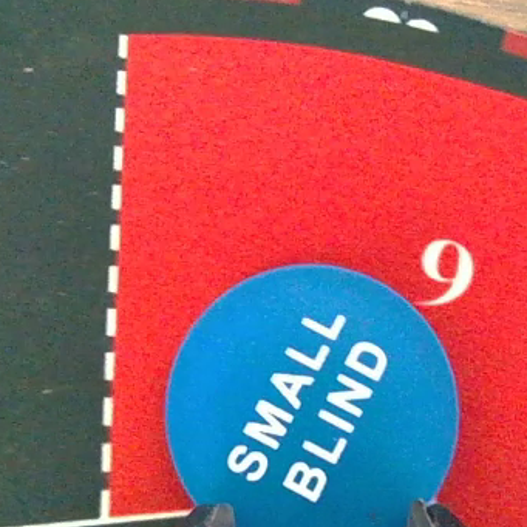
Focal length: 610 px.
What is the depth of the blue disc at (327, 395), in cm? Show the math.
True size ≈ 4.4 cm
Opposite edges: (226, 501), (412, 307)
Apparent size = √((412 - 226)² + (501 - 307)²) = 269 px
Distance from the camera = focal length × true size / apparent size = 610 × 4.4 / 269 = 10.0 cm
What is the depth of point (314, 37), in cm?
11.5
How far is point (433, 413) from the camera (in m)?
0.101
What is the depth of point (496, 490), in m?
0.101
